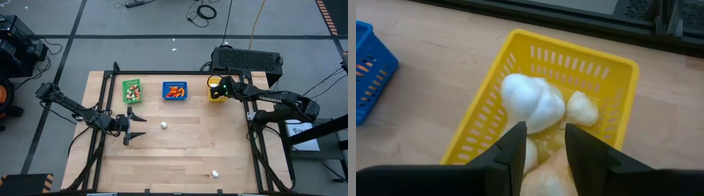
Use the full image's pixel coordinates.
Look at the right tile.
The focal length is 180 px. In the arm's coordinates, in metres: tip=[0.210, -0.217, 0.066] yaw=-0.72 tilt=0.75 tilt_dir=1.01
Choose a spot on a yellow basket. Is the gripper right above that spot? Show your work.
Yellow basket: at (611, 71)
Spot straight below the gripper: (551, 143)
Gap right in the picture ≈ 0.054 m
Gap up in the picture ≈ 0.054 m
Picture right, in the arm's axes = (cos(yaw), sin(yaw)) = (cos(-0.72), sin(-0.72)) = (0.752, -0.659)
Picture up, in the arm's axes = (-sin(yaw), cos(yaw)) = (0.659, 0.752)
Move = gap right × picture right + gap up × picture up = 0.054 × (0.752, -0.659) + 0.054 × (0.659, 0.752) = (0.076, 0.005) m
New position = tip + move = (0.210, -0.217) + (0.076, 0.005) = (0.286, -0.212) m
Length of the move = √(0.076² + 0.005²) = 0.076 m
Lined up (within 0.02 m)? 0.076 ≥ 0.02, so no
